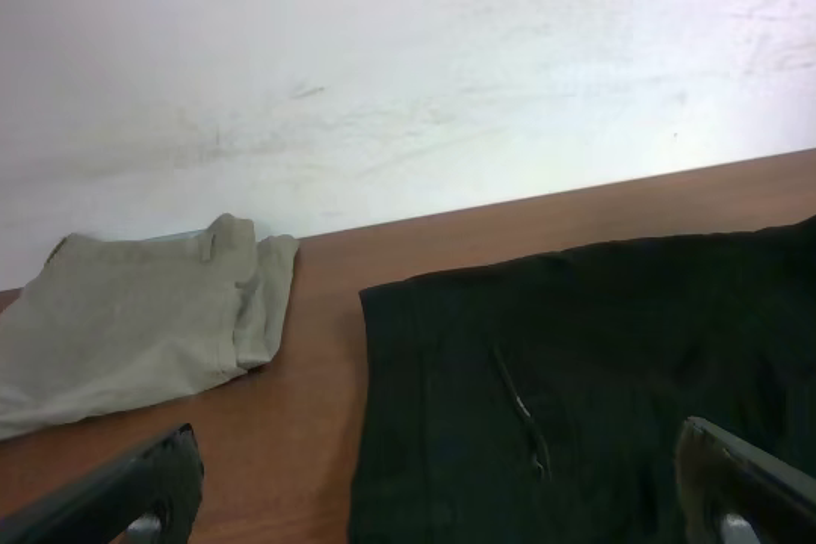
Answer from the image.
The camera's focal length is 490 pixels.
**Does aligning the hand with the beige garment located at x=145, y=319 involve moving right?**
nope

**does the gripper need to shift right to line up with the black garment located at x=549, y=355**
yep

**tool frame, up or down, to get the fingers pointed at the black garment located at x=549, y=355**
down

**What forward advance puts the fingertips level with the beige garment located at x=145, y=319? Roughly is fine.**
30 cm

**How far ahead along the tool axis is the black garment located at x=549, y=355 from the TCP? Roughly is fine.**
23 cm

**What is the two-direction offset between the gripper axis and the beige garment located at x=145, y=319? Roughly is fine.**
26 cm left, 15 cm down

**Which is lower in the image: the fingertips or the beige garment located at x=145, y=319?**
the fingertips

